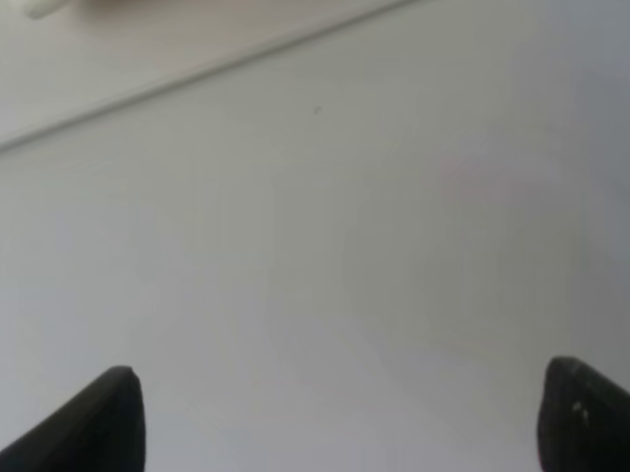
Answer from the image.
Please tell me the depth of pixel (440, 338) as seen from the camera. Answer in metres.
About 0.308 metres.
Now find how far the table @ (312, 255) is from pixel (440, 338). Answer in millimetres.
Around 77 millimetres, point to point.
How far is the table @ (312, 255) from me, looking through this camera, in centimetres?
Estimated at 30.3 centimetres.
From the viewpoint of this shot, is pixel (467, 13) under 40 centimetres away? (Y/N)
Y
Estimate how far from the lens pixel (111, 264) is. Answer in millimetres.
Somewhere near 282 millimetres.
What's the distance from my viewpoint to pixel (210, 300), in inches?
I'd estimate 11.3 inches.
